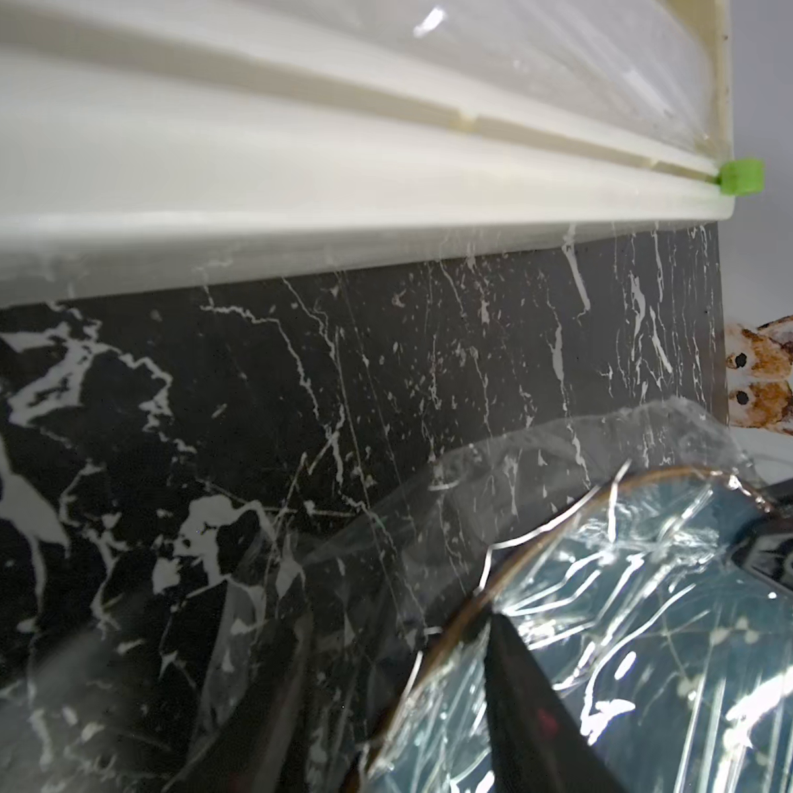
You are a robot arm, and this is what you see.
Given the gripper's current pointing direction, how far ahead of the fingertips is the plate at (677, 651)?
3.5 cm

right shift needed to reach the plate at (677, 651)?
yes

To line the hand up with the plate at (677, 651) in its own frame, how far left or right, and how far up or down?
right 9.4 cm; down 5.7 cm

